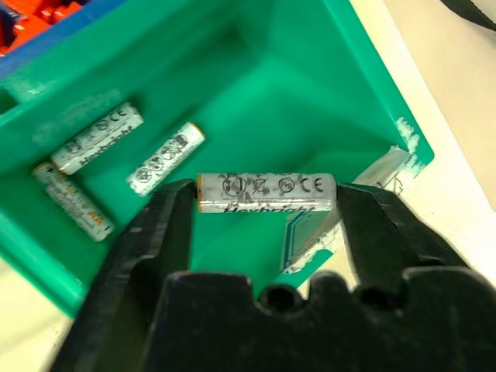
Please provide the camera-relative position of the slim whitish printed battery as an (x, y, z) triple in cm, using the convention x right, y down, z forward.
(-0.7, 0.3, 10.6)

